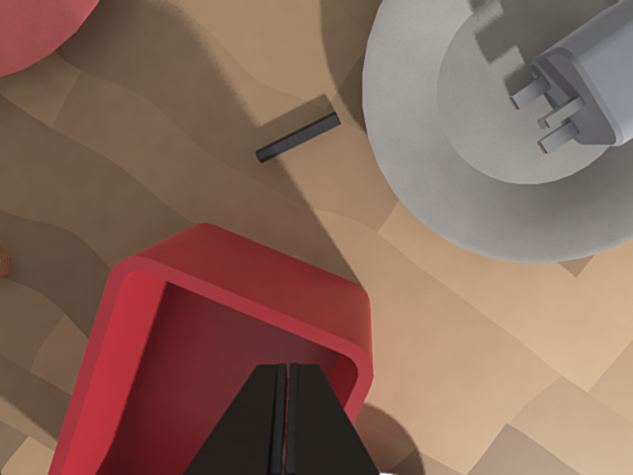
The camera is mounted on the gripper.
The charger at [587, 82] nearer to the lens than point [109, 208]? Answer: Yes.
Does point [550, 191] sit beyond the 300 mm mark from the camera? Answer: No.
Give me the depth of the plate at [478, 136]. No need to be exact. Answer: 211 mm.
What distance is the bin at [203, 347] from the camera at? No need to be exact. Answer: 245 mm.
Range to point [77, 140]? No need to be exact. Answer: 233 mm.
